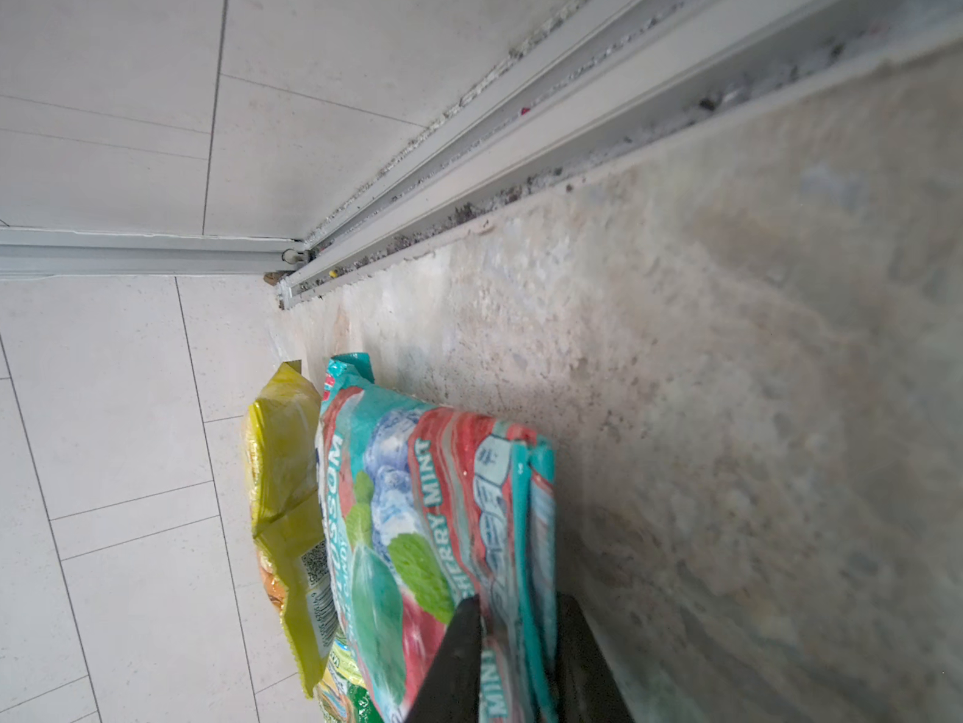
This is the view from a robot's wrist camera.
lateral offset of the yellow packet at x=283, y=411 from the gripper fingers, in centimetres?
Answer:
left by 10.9 cm
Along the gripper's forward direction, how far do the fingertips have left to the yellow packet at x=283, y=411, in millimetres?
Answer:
110 mm
